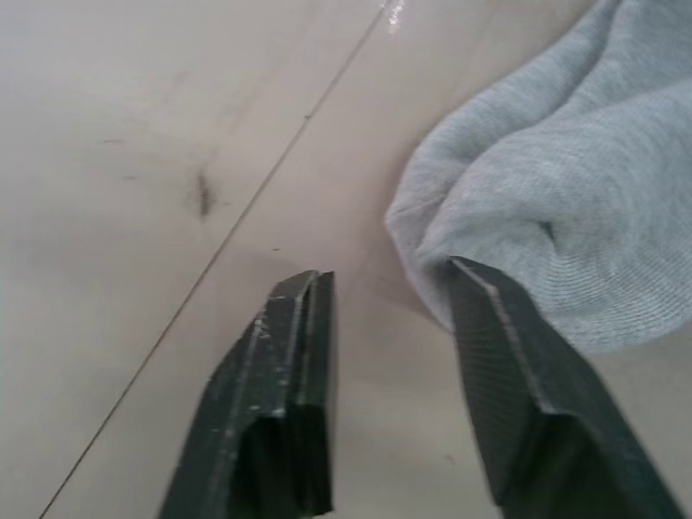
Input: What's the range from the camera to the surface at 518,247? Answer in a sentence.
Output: In this image, the depth of the surface at 518,247 is roughly 10.3 centimetres.
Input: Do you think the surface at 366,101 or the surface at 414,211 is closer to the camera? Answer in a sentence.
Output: Comparing how far the surface at 366,101 and the surface at 414,211 are from the camera, the nearer is the surface at 414,211.
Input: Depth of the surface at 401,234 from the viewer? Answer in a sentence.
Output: The range from the camera to the surface at 401,234 is 10.6 centimetres.
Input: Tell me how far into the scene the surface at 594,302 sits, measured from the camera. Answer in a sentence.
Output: From where the picture was taken, the surface at 594,302 is about 10.4 centimetres away.
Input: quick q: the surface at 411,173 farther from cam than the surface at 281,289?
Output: yes
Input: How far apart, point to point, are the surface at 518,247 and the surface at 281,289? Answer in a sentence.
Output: A straight line from the surface at 518,247 to the surface at 281,289 would be 5.9 centimetres long.
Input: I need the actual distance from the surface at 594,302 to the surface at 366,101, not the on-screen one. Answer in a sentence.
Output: Measured in 3D, the distance from the surface at 594,302 to the surface at 366,101 is 10.5 centimetres.
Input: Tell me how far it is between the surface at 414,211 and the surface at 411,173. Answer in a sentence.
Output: Measured in 3D, the distance from the surface at 414,211 to the surface at 411,173 is 1.5 centimetres.
